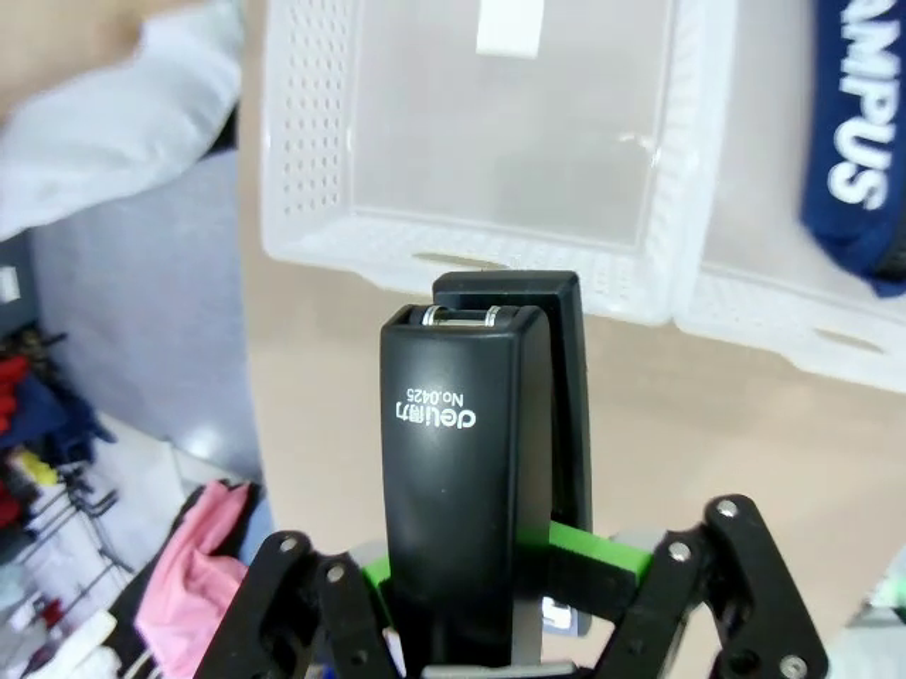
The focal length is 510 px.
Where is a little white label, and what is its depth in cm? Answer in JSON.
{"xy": [429, 406], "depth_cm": 9.0}
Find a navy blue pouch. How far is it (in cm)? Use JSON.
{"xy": [854, 215], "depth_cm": 20.6}
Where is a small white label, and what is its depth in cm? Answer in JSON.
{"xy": [511, 24], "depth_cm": 25.0}
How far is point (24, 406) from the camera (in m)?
1.789
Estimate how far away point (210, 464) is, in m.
1.981
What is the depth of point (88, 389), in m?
2.106
